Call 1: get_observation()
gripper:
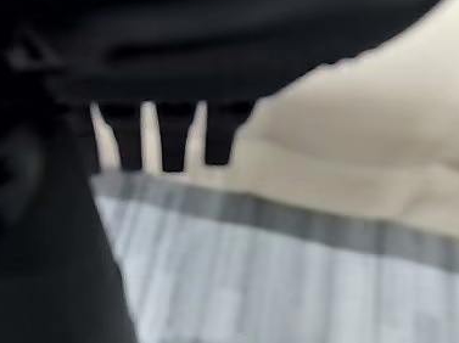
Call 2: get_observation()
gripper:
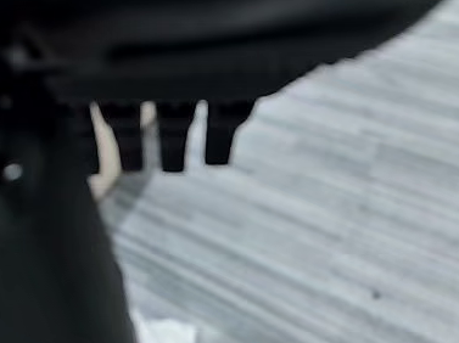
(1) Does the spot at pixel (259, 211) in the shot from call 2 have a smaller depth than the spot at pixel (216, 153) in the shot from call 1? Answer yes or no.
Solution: no
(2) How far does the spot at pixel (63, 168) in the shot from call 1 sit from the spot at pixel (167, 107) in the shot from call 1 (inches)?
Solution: 1.9 in
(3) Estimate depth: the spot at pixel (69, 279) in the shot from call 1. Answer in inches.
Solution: 3.0 in
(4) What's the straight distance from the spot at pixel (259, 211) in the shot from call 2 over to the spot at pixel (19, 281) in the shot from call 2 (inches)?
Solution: 25.8 in
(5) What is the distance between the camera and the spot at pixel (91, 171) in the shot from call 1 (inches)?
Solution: 4.8 in
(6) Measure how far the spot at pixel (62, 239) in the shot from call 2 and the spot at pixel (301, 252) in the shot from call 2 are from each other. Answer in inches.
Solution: 24.6 in
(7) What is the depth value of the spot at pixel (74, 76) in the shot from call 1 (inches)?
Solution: 2.4 in
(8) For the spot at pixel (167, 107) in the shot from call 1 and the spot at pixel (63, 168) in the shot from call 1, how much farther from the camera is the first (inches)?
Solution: 1.6 in
